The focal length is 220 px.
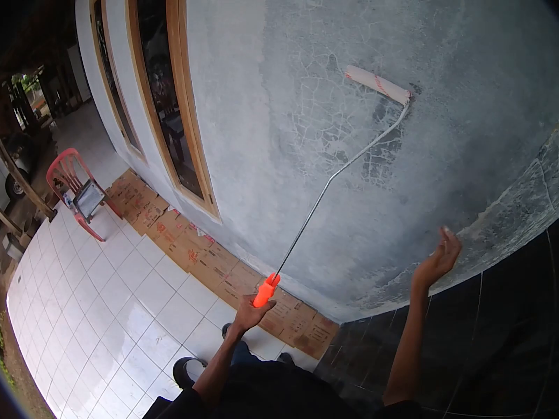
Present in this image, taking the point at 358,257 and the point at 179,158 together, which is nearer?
the point at 358,257

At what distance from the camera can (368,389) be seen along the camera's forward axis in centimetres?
54.8

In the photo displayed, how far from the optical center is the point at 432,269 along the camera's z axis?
0.316 m

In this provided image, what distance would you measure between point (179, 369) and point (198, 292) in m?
0.629

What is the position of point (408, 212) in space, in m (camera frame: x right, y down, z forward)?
(0.310, 0.007, 0.451)

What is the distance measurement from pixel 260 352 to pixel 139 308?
3.431 feet

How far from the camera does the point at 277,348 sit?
4.220ft

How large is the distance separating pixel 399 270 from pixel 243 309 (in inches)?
20.26

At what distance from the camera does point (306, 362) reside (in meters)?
1.241

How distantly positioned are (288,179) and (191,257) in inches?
52.10

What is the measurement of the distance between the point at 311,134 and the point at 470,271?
600mm

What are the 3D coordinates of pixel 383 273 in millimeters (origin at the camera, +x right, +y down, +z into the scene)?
(373, 229, 685)

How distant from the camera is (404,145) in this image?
35.2 cm

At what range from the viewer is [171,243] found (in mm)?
1697

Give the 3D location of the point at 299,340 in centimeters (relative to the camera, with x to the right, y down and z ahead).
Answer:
(13.8, 95.0, 134.8)

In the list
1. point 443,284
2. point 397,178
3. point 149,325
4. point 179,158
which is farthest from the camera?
point 179,158

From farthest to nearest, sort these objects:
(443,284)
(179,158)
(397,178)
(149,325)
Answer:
1. (179,158)
2. (149,325)
3. (443,284)
4. (397,178)

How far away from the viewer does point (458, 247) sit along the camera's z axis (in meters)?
0.293

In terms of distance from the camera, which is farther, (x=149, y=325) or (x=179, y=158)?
(x=179, y=158)

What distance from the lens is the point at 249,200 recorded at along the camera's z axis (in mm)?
863

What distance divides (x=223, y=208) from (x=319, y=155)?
2.440ft

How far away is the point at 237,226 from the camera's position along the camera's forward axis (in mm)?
1158
